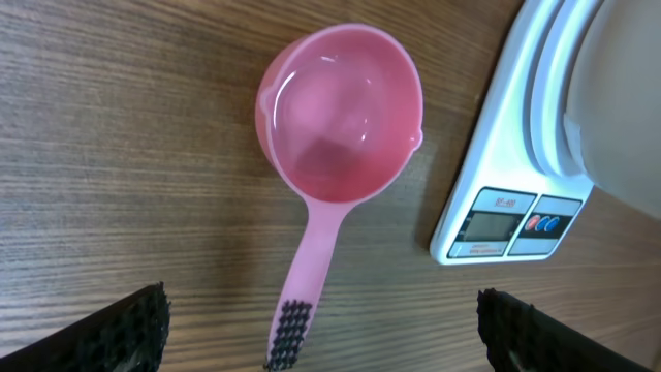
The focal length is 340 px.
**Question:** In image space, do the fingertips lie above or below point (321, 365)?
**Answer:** Above

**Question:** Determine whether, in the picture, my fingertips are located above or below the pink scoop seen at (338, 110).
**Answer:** Below

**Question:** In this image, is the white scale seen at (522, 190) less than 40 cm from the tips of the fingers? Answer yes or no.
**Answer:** Yes

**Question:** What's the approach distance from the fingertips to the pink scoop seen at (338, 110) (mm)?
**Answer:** 93 mm

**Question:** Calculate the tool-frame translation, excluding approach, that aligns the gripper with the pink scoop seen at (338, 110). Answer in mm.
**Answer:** Right by 4 mm and up by 34 mm

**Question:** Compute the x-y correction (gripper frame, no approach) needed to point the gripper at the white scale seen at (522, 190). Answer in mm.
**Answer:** Right by 132 mm and down by 32 mm

